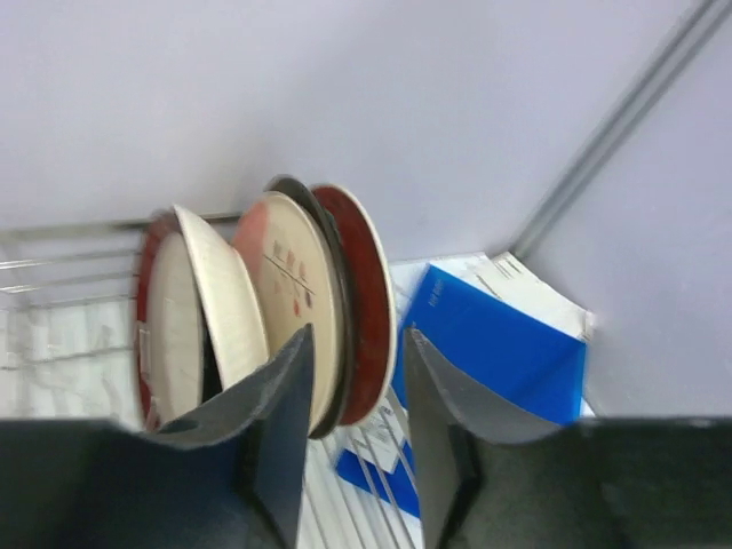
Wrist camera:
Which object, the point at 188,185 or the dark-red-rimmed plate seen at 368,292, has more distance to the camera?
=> The point at 188,185 is the more distant one.
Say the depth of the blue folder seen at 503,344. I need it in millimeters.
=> I'd say 583 millimeters.
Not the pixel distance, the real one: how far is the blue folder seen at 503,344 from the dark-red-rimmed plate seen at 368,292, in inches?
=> About 12.9 inches apart.
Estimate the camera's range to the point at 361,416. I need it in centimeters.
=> About 34.2 centimeters.
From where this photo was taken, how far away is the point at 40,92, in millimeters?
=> Around 304 millimeters.
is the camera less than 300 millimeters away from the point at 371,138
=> No.
